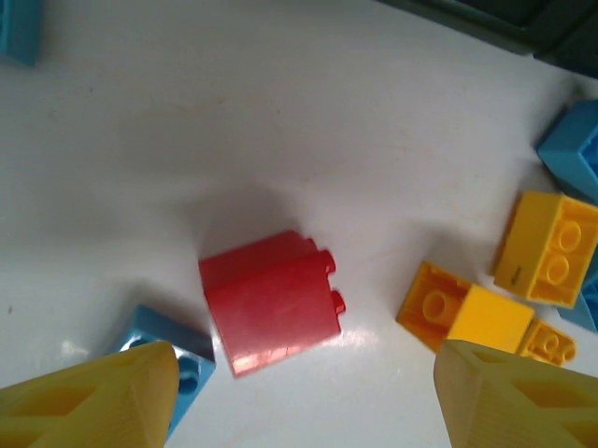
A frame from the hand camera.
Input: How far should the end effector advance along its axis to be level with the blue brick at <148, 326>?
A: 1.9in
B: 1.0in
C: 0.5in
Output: B
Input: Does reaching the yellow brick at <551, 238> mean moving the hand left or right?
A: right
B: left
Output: A
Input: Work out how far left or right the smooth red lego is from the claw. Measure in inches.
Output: 0.4in left
